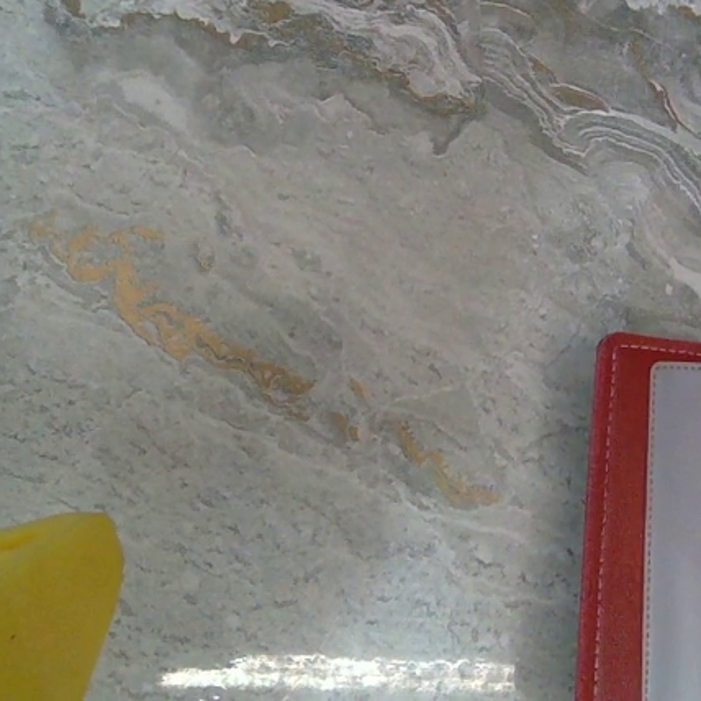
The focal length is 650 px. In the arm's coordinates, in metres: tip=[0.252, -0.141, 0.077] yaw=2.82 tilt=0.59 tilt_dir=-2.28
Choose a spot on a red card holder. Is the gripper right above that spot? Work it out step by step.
Red card holder: pixel (610, 672)
Going straight down, the gripper lands at: (373, 478)
Error right in the picture ≈ 0.054 m
Error up in the picture ≈ -0.045 m
Picture right, in the arm's axes = (cos(yaw), sin(yaw)) = (cos(2.82), sin(2.82)) = (-0.949, 0.316)
Picture up, in the arm's axes = (-sin(yaw), cos(yaw)) = (-0.316, -0.949)
Move = error right · picture right + error up · picture up = 0.054 · (-0.949, 0.316) + (-0.045) · (-0.316, -0.949) = (-0.037, 0.060) m
Target = tip + move = (0.252, -0.141) + (-0.037, 0.060) = (0.215, -0.081) m
Length of the move = √((-0.037)² + 0.060²) = 0.070 m
Lined up (within 0.02 m)? 0.070 ≥ 0.02, so no
